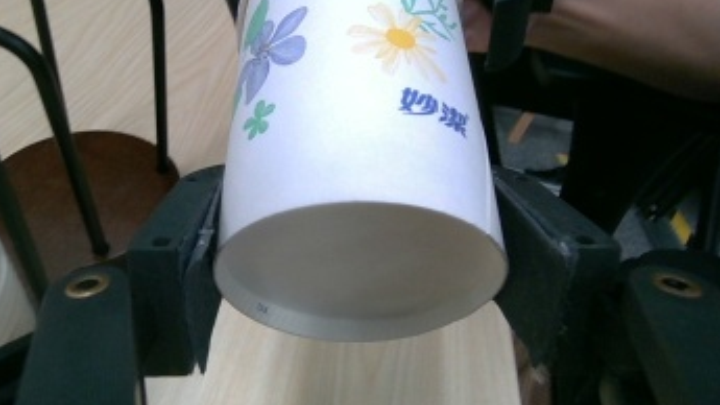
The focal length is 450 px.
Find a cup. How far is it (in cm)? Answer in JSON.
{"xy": [362, 255], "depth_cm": 7.0}
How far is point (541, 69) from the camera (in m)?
0.389
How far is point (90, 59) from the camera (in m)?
0.371
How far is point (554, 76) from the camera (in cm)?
37.7
